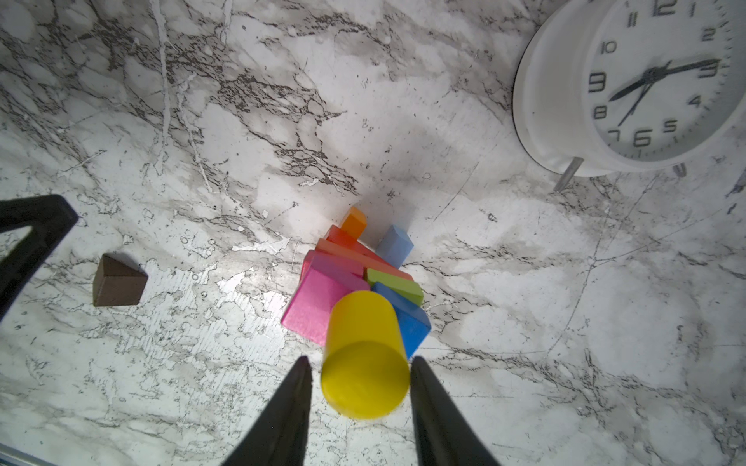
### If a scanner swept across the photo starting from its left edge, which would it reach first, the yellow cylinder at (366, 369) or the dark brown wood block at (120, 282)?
The dark brown wood block.

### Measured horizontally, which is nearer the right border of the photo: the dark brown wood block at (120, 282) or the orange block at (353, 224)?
The orange block.

